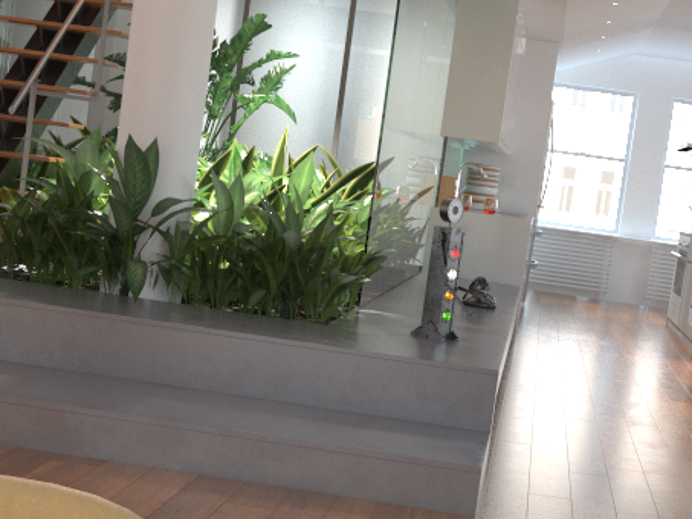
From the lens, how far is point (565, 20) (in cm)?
981

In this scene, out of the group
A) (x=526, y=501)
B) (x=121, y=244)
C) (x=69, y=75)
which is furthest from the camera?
(x=69, y=75)

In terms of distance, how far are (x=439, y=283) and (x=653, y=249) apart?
29.2 feet

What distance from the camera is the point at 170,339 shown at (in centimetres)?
479

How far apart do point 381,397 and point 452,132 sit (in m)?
4.47

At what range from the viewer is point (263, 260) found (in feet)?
17.3

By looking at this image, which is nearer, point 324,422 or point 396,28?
point 324,422

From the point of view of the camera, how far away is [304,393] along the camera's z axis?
4.73 metres

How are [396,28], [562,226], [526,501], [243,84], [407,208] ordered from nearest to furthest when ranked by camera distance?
[526,501]
[396,28]
[407,208]
[243,84]
[562,226]

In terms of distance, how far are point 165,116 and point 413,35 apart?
5.72ft

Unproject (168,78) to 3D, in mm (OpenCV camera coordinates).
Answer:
(-690, -709, 5406)

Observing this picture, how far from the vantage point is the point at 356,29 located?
9652mm

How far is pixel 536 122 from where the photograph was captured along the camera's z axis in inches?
445

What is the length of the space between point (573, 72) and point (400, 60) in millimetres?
7784

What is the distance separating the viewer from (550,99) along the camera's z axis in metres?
11.3

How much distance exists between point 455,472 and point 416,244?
4438 mm

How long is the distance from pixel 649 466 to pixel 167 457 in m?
1.99

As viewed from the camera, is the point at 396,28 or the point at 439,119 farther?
the point at 439,119

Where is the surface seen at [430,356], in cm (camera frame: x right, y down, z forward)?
(30, 34, 476)

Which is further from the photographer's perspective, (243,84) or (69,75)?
(243,84)

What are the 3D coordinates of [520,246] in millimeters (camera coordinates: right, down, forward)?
(1151, -86, 8894)

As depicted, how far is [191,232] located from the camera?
539 centimetres

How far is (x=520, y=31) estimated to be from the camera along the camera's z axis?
971cm
